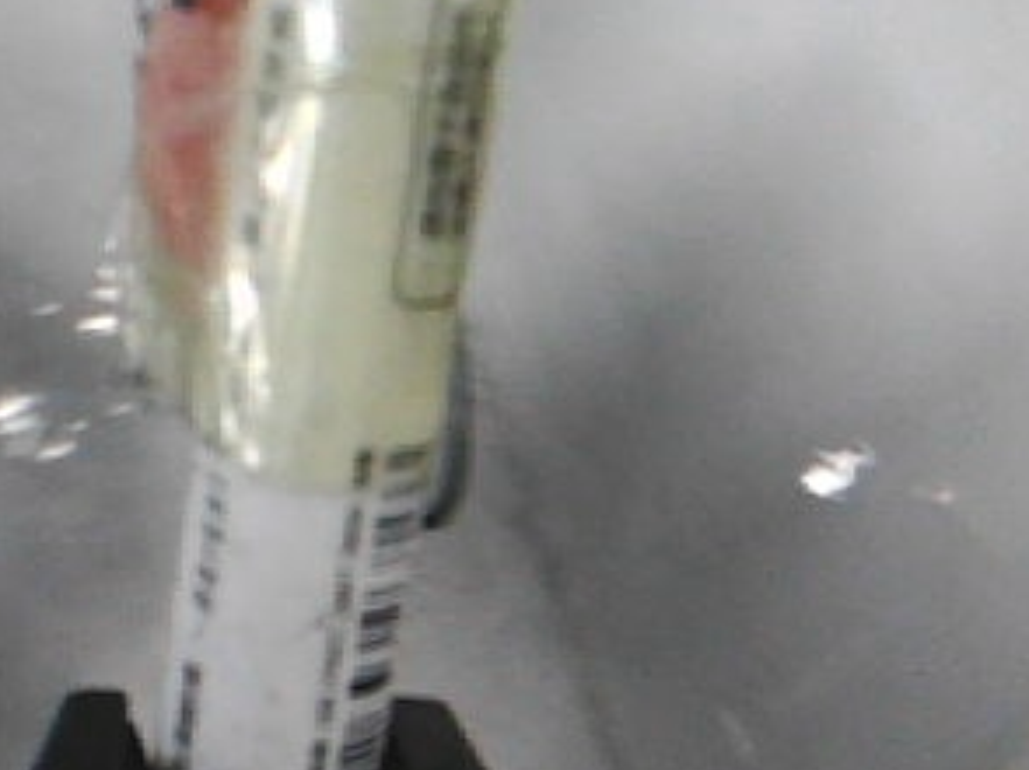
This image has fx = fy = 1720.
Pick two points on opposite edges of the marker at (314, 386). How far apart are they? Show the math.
Physical span ≈ 2.1 cm
Edges: (134, 355), (445, 410)
Span in the image = √((445 − 134)² + (410 − 355)²) = 316 px
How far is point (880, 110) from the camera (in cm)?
25.4
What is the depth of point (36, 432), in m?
0.154
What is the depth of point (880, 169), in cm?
25.3
